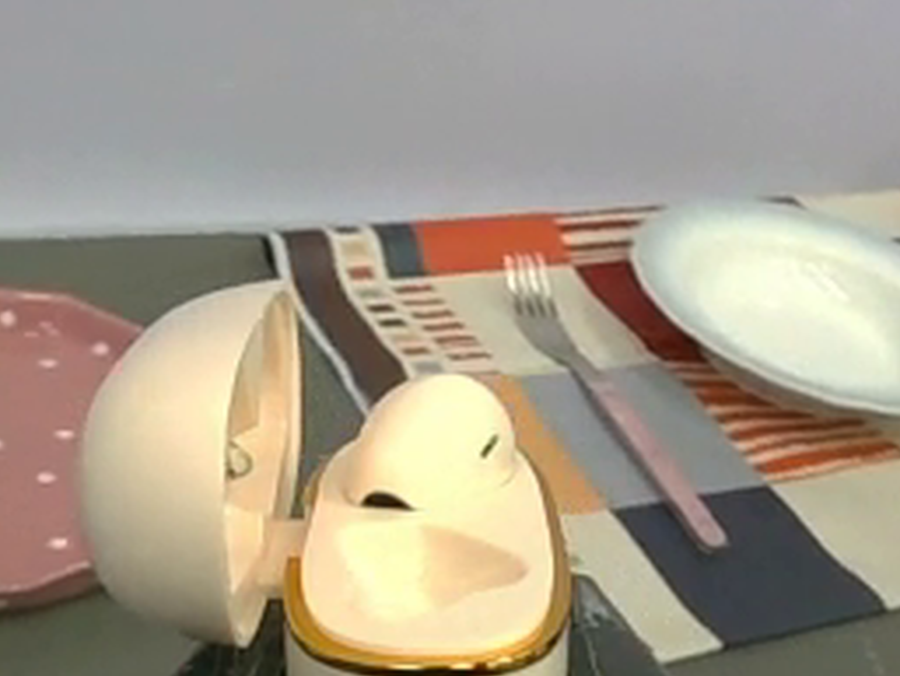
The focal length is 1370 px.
Question: How far is the glossy cream gold-rimmed charging case at pixel <421, 614> from where the picture was taken? Roughly is fine. Reply in plain English.
Answer: Estimated at 11 centimetres.

Question: How long would a straight line from the glossy cream gold-rimmed charging case at pixel <421, 614> to the pale earbud at pixel <439, 446> be? Roughly is fine. Reply in plain English.
Answer: 2 centimetres or so.

